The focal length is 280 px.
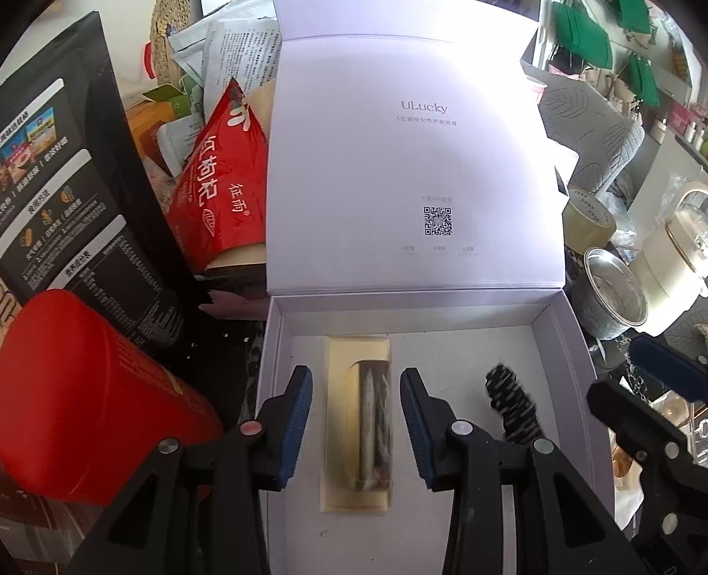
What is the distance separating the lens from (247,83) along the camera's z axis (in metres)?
0.233

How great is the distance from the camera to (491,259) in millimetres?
178

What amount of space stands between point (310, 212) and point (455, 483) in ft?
0.535

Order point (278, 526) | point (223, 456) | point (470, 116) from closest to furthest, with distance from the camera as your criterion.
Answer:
1. point (223, 456)
2. point (278, 526)
3. point (470, 116)

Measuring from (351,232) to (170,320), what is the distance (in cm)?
15.1

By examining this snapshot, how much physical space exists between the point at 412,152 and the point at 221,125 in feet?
0.499

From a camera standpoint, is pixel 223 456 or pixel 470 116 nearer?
pixel 223 456

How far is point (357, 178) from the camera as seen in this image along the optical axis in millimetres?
175

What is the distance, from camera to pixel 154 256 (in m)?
0.155

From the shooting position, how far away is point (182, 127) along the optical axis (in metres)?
0.263

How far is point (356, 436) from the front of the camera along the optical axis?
0.137 metres

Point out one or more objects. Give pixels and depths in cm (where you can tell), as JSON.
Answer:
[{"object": "white gift box", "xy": [273, 358], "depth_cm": 16.7}, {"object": "scrunchie", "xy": [511, 404], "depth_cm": 15.5}, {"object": "red canister", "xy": [78, 404]}, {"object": "gold windowed carton", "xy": [355, 427], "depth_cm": 14.0}, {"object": "black pouch", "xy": [55, 196]}, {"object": "red snack bag", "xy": [221, 183], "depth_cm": 17.8}]

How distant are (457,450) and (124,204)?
7.89 inches

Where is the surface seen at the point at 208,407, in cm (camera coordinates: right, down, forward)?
(-10.3, 8.4, 16.7)

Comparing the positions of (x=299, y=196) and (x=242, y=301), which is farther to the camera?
(x=242, y=301)

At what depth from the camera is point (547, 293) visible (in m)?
0.183

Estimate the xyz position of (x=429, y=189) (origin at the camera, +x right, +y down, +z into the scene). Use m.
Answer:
(0.050, -0.066, 0.175)

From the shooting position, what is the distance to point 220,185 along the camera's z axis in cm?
17.7
